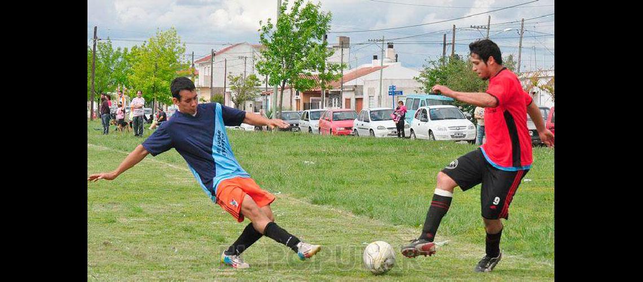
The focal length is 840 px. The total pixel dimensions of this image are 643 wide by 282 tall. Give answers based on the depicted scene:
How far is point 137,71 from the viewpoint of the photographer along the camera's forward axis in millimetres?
59406

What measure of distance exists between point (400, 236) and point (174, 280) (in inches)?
126

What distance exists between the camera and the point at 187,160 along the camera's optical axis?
709 centimetres

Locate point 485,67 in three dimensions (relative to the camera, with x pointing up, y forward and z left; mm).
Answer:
(584, 6629, -1299)

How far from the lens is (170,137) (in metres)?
7.00

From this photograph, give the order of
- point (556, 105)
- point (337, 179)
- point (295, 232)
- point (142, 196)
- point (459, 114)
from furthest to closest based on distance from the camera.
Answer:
point (459, 114) > point (337, 179) > point (142, 196) > point (295, 232) > point (556, 105)

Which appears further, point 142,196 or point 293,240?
point 142,196

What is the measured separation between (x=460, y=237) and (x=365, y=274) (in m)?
2.31

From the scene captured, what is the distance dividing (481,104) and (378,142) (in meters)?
19.1

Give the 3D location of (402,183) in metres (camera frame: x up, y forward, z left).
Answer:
(-0.75, 14.66, -1.42)

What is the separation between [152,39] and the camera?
6094cm

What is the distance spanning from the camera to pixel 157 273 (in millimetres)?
6891

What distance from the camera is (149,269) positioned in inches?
279

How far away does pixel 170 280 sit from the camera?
21.6 ft

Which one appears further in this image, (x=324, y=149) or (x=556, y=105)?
(x=324, y=149)

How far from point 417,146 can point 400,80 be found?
56.8 meters

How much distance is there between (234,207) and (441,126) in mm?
23762

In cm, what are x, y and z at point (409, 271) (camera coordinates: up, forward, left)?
(-109, 697, -74)

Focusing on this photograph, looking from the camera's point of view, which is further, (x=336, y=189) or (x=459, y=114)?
(x=459, y=114)

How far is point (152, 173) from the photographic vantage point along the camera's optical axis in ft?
54.5

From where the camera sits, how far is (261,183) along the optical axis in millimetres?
14586

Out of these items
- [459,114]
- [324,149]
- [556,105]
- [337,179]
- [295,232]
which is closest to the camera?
[556,105]

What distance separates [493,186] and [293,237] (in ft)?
5.43
